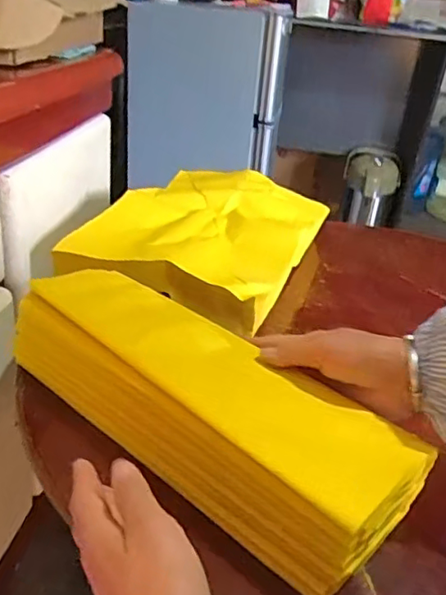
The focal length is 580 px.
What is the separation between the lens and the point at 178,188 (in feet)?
2.969

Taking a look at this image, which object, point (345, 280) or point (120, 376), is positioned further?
point (345, 280)

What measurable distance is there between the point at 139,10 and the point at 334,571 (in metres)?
1.439

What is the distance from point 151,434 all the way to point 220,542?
9.4cm

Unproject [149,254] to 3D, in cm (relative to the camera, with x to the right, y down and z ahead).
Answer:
(-8.4, -5.0, 66.5)

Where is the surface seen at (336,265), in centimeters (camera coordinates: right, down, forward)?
(16.4, -4.6, 84.4)

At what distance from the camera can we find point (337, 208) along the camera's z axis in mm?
2397

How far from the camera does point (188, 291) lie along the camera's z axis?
0.620m

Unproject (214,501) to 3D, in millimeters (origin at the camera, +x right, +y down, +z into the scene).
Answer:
(-6, 144, 409)

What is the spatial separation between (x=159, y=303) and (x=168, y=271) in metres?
0.103

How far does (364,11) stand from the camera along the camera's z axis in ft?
6.772

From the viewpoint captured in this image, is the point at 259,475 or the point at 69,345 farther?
the point at 69,345

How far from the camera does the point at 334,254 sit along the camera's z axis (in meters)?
0.882

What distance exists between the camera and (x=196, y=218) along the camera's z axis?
2.680 feet

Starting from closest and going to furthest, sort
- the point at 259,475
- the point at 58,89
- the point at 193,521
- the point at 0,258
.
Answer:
the point at 259,475 < the point at 193,521 < the point at 0,258 < the point at 58,89

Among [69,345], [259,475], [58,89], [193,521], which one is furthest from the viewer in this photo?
[58,89]

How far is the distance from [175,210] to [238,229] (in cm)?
11.2

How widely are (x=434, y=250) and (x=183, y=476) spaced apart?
64.7cm

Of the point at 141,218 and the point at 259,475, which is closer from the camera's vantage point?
the point at 259,475

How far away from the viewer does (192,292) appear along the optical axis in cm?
61.9

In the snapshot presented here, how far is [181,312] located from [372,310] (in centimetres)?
32.2

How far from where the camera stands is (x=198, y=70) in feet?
5.095

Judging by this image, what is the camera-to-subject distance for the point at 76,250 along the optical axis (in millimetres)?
681
